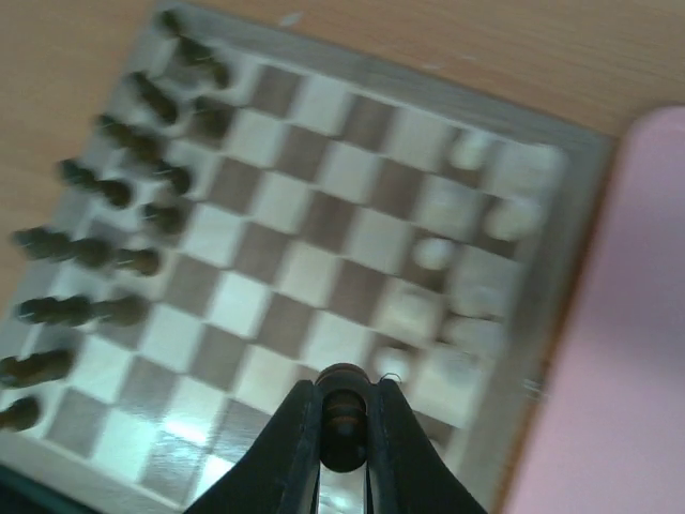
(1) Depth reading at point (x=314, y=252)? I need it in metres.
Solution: 0.232 m
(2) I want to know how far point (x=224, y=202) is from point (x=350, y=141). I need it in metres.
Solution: 0.080 m
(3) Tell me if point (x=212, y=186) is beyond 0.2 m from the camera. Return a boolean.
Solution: true
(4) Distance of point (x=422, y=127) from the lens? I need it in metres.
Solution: 0.238 m
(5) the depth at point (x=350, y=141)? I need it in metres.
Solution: 0.239 m
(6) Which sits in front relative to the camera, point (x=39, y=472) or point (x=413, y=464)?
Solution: point (x=413, y=464)
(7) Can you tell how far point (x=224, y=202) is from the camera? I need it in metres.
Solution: 0.239 m
